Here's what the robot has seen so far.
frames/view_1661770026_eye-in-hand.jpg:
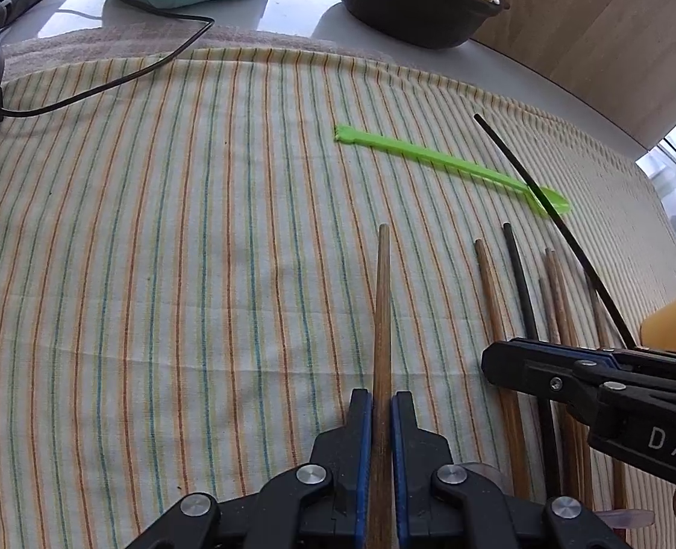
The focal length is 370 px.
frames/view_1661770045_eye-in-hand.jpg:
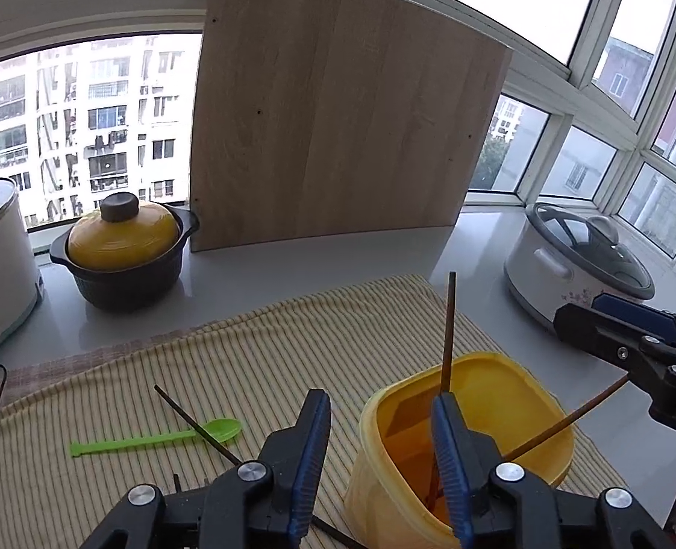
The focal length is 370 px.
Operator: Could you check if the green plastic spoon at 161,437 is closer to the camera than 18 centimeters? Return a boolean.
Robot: False
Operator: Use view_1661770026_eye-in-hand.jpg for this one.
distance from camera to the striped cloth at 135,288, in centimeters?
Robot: 11.9 centimeters.
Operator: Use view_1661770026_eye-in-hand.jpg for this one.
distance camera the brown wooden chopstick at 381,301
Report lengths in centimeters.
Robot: 14.4 centimeters.
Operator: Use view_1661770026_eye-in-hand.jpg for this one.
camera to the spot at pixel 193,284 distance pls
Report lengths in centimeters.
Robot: 12.8 centimeters.
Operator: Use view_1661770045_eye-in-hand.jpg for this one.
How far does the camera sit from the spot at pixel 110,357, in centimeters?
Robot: 34.3 centimeters.
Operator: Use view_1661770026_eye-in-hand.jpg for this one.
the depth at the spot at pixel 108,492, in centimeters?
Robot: 8.5 centimeters.
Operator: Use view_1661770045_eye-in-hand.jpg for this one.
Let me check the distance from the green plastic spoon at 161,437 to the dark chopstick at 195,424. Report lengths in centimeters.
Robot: 3.8 centimeters.
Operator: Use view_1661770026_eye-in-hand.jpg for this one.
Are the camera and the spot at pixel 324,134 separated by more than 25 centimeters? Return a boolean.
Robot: False
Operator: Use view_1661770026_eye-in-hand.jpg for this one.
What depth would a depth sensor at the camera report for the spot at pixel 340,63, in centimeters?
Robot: 22.3 centimeters.
